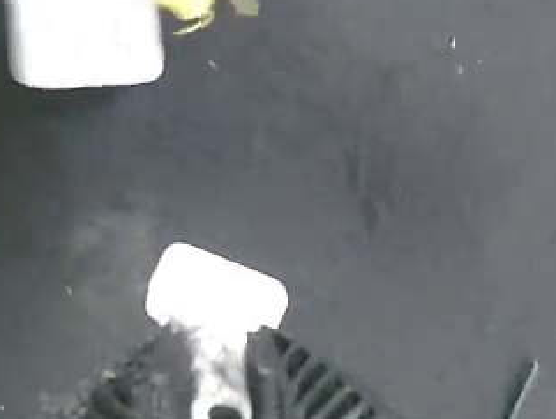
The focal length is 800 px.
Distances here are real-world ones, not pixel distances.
Going straight from pixel (288, 124) to pixel (412, 99) covers 1.7 in.
Going straight from pixel (413, 220) to pixel (473, 294) covers 1.5 in.
Going straight from pixel (136, 4) to pixel (232, 184) covers 2.1 in.
